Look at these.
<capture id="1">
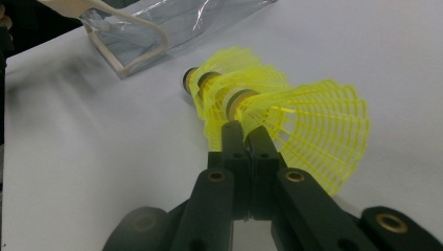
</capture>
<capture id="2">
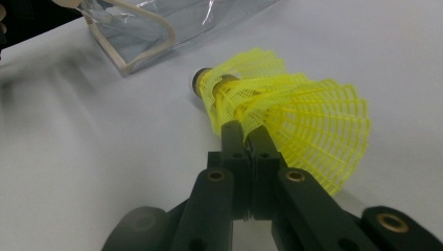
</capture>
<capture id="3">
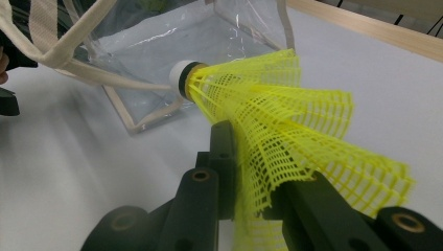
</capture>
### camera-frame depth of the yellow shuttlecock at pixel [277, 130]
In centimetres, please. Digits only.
9.0

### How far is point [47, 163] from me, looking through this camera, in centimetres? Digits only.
24.6

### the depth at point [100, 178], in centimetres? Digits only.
22.7

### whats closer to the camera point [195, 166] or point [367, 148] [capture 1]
point [367, 148]

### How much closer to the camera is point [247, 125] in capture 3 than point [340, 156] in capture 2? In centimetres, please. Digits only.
3.1

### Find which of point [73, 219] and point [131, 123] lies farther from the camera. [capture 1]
point [131, 123]

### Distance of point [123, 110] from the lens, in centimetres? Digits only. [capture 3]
27.4

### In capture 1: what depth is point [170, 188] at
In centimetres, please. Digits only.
15.8

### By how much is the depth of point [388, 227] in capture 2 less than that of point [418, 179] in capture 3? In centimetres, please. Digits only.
14.2

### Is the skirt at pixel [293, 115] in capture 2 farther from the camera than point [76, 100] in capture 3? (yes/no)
no

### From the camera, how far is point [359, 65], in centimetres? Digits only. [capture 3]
29.8

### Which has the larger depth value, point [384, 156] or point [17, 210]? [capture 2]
point [17, 210]

